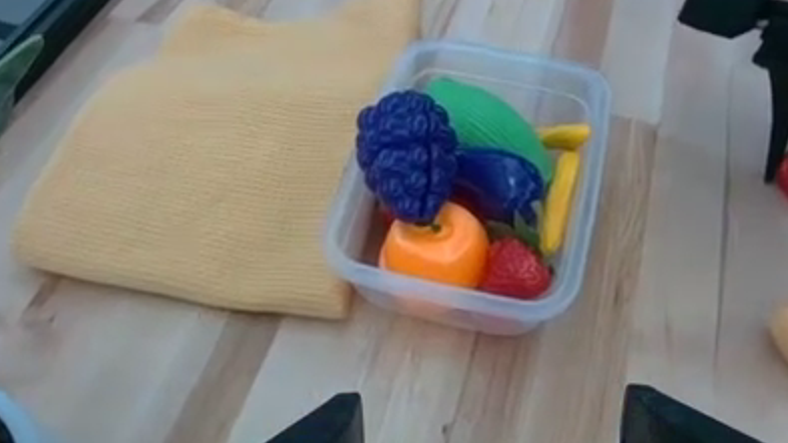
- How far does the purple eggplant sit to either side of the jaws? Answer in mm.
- right: 22 mm
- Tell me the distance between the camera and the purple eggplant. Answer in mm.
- ~323 mm
